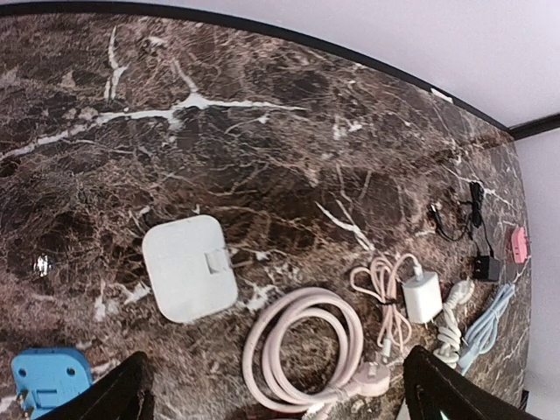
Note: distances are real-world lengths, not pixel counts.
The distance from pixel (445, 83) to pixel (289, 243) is 0.384m.
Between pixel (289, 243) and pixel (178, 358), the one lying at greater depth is pixel (289, 243).
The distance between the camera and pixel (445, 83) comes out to 0.396m.
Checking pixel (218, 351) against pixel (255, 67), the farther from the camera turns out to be pixel (255, 67).
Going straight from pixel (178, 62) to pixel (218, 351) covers 0.227m.
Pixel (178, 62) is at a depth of 0.216m.
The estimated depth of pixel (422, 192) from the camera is 0.330m.
